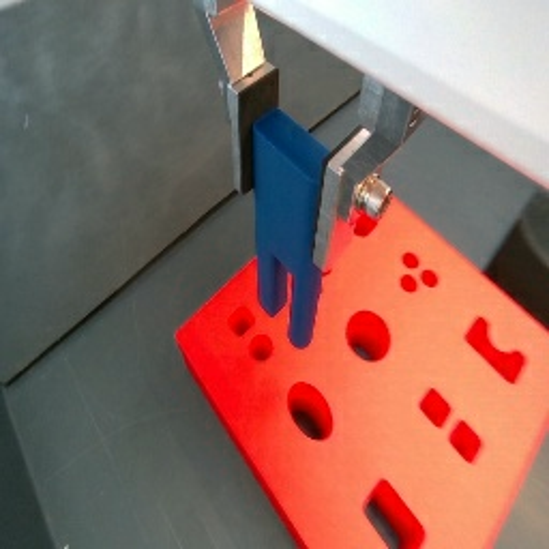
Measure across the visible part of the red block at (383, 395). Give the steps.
True span: about 23.8 cm
Opposite edges: (258, 475), (519, 310)
Span in the image = sqrt((519 - 258)^2 + (475 - 310)^2) = 309 px
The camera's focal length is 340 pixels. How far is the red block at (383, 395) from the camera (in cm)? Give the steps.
Distance from the camera = focal length * true span / span in the image = 340 * 23.8 / 309 = 26.2 cm
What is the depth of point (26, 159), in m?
0.30
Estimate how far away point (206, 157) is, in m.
0.38
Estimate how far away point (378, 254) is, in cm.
30.7
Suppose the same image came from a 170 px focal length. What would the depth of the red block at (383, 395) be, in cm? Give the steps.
Distance from the camera = focal length * true span / span in the image = 170 * 23.8 / 309 = 13.1 cm
